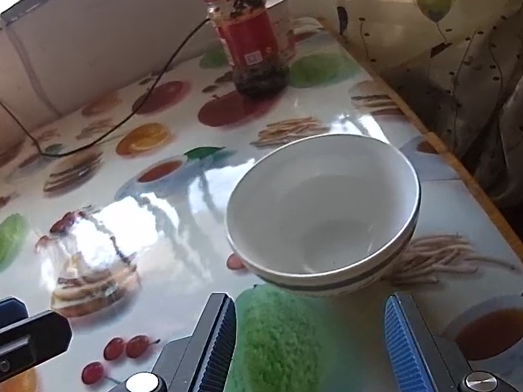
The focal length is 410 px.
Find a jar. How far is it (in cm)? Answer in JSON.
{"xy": [253, 54], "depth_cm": 42.2}
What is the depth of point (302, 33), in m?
0.582
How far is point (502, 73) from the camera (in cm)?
45.3
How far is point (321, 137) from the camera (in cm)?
26.6
